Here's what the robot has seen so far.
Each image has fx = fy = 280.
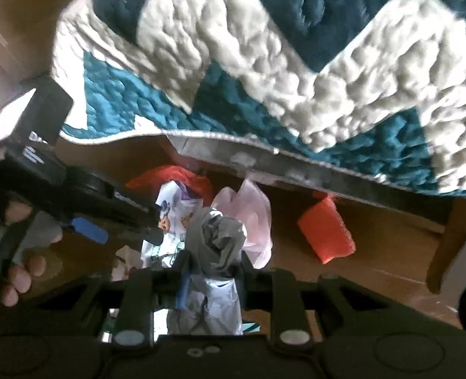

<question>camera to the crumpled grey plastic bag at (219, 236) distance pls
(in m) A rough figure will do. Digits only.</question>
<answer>0.13</answer>
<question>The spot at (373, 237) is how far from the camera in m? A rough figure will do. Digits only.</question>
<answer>0.42</answer>
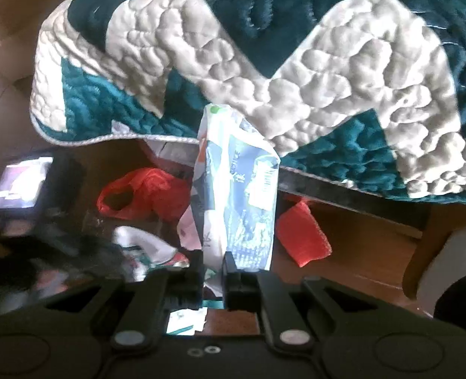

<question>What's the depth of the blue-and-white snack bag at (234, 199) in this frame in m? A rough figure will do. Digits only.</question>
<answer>0.15</answer>
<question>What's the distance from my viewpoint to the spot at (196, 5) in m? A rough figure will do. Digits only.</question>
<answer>0.15</answer>
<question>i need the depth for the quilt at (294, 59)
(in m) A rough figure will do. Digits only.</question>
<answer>0.16</answer>
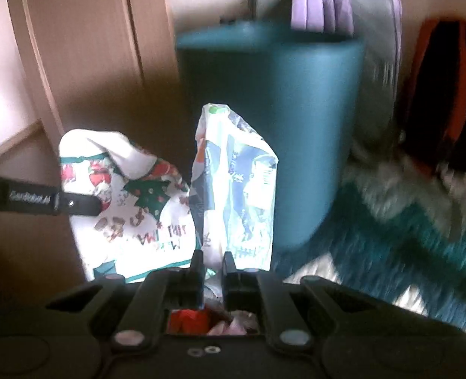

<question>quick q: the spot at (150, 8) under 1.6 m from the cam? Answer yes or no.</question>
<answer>yes</answer>
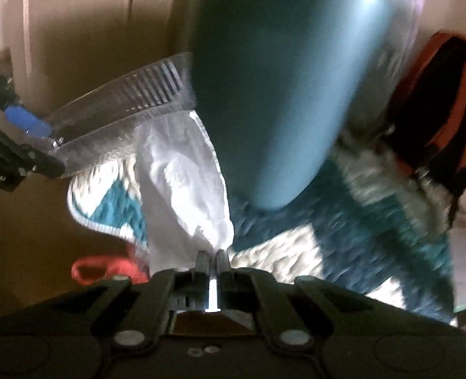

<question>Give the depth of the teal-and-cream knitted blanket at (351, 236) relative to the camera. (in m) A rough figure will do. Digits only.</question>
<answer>0.37</answer>
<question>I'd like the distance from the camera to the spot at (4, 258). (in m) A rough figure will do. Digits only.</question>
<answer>0.56</answer>
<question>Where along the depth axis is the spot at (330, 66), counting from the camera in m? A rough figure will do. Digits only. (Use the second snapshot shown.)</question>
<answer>0.15</answer>
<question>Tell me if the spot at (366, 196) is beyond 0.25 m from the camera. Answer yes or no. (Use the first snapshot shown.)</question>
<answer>yes</answer>
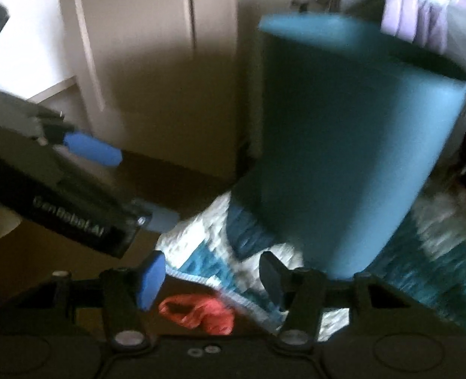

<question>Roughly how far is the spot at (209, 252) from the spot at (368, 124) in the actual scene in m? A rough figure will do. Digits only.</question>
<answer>0.36</answer>
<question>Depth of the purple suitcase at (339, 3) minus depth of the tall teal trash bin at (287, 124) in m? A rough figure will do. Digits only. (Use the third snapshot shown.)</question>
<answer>0.11</answer>
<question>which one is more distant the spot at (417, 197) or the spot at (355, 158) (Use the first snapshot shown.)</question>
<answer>spot at (417, 197)</answer>
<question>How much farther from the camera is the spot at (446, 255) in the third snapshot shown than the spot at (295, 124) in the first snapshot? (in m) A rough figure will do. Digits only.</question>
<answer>0.14</answer>
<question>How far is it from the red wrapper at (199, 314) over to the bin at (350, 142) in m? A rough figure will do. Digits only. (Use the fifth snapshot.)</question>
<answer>0.59</answer>
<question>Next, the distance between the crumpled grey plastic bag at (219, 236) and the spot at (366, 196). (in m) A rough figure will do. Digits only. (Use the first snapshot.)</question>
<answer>0.29</answer>
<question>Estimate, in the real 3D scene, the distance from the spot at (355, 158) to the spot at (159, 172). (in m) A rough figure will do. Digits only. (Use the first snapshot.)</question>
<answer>0.33</answer>
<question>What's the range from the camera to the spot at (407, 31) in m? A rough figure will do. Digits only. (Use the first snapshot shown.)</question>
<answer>0.12</answer>
